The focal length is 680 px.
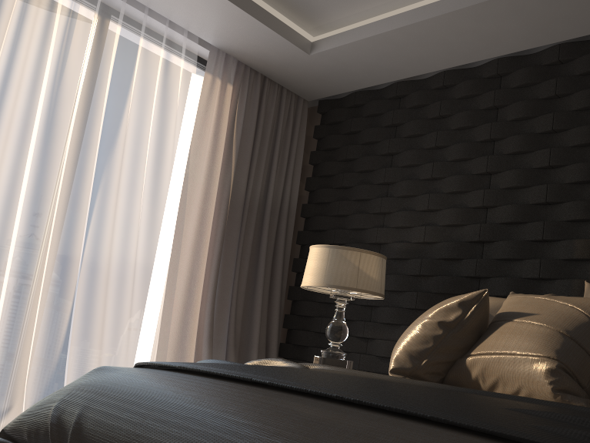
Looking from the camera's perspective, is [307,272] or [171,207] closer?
[307,272]

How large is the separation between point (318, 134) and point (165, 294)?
163cm

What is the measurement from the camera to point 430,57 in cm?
403

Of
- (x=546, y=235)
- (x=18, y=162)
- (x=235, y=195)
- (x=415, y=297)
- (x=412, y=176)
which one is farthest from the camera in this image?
(x=235, y=195)

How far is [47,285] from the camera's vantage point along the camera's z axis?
12.3ft

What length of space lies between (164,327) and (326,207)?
1.36 m

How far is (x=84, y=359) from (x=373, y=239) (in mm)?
1798

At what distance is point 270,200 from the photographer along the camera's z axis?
478cm

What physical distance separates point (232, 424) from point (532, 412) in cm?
66

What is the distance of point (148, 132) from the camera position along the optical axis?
412cm

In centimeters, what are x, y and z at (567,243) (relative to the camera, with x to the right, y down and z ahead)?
(136, 11, 324)

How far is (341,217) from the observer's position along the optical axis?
15.3 ft

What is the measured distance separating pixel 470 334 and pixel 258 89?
285 cm

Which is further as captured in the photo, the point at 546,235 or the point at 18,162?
the point at 18,162

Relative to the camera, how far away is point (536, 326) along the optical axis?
219cm

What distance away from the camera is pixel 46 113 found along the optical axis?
12.3 feet

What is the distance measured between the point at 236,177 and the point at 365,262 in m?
1.41

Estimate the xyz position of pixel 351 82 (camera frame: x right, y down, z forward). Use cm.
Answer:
(39, -95, 465)

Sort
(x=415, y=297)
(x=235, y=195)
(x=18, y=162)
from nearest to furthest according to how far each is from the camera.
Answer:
(x=18, y=162), (x=415, y=297), (x=235, y=195)

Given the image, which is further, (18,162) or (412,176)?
(412,176)

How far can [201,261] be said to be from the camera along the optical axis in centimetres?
434

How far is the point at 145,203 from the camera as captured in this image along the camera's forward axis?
419cm

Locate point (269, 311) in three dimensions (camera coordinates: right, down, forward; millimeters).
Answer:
(-172, 627, 4792)
